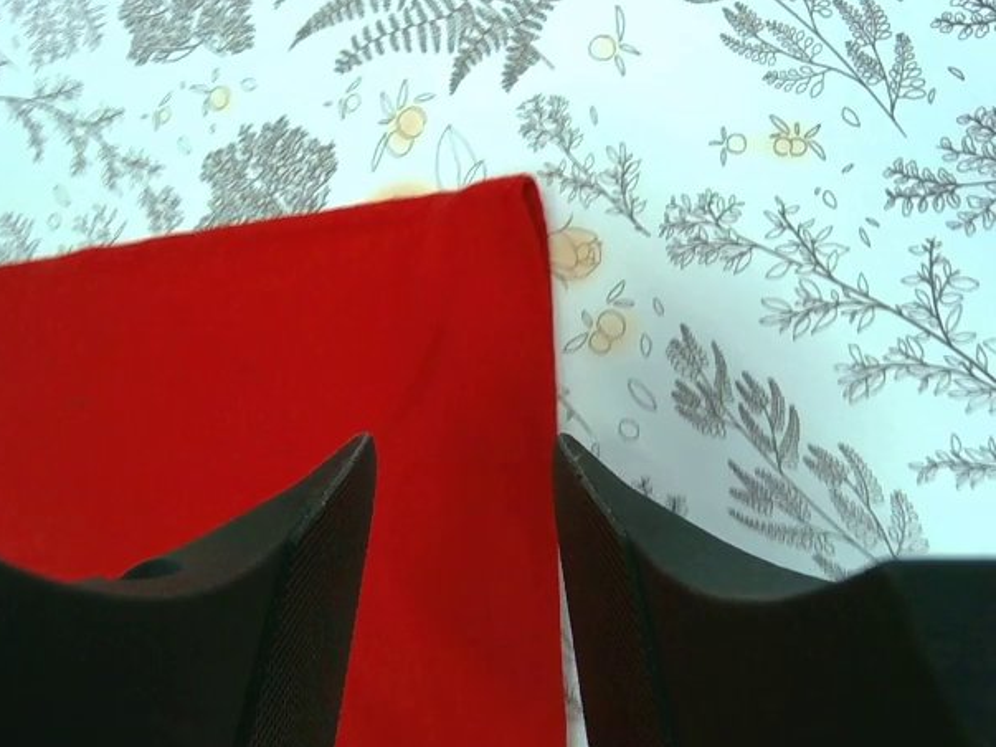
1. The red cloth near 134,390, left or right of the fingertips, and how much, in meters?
left 0.13 meters
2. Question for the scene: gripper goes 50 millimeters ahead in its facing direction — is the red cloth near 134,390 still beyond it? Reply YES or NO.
YES
